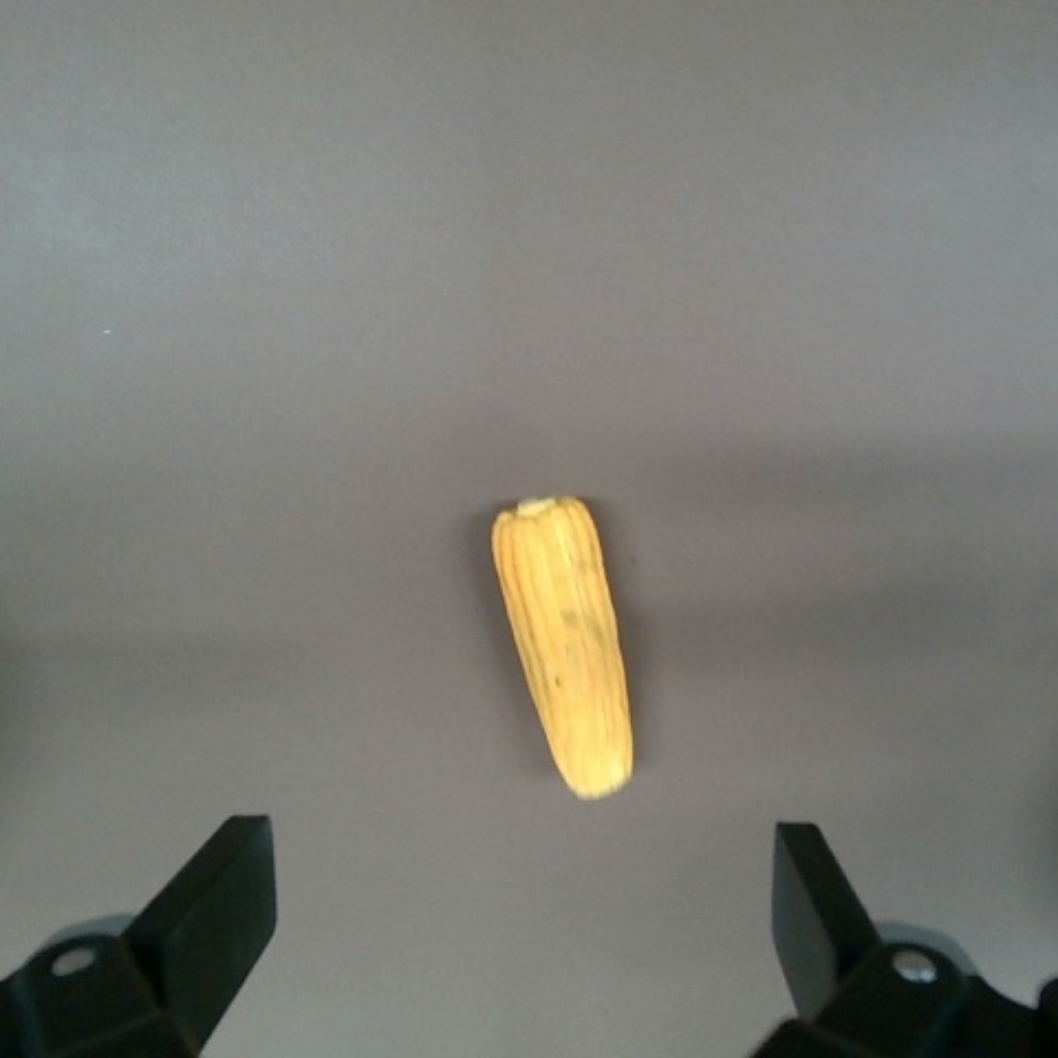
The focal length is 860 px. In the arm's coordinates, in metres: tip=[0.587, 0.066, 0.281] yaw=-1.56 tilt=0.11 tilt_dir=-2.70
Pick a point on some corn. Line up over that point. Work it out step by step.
Corn: at (545, 541)
Where the gripper would land: (535, 552)
Error right in the picture: about 0.005 m
Error up in the picture: about 0.006 m
Picture right, in the arm's axes = (cos(yaw), sin(yaw)) = (cos(-1.56), sin(-1.56)) = (0.011, -1.000)
Picture up, in the arm's axes = (-sin(yaw), cos(yaw)) = (1.000, 0.011)
Move = error right * picture right + error up * picture up = 0.005 * (0.011, -1.000) + 0.006 * (1.000, 0.011) = (0.006, -0.005) m
Goal = tip + move = (0.587, 0.066) + (0.006, -0.005) = (0.593, 0.061) m
Distance to move = sqrt(0.006^2 + (-0.005)^2) = 0.008 m
Lined up before moving (within 0.02 m)? 0.008 < 0.02, so yes
